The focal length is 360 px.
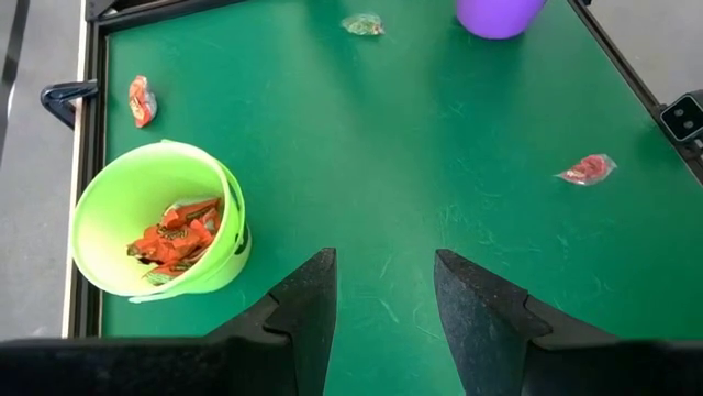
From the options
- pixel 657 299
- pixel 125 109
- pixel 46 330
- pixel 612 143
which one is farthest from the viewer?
pixel 46 330

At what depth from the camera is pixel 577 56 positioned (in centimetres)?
50.0

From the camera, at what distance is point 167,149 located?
0.347 metres

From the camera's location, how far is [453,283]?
3.50 inches

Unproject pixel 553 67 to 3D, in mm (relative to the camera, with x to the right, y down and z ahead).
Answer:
(278, -188, 495)

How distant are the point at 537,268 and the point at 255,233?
0.327m

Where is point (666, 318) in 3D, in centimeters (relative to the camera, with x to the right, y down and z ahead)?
(32.3, 12.1, 36.5)

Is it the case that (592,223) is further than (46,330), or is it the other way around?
(46,330)

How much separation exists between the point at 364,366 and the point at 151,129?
42.3 cm

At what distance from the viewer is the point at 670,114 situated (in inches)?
16.97

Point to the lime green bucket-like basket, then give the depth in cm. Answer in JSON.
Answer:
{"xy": [154, 224], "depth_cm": 40.3}

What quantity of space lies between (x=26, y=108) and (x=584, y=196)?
2233 mm

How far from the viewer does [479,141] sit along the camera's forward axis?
0.458 metres

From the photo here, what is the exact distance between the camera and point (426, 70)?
50.6 centimetres

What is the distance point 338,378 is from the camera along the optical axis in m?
0.363

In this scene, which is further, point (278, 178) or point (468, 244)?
point (278, 178)

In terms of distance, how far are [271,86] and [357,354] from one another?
1.233ft

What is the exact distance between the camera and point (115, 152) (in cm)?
48.6
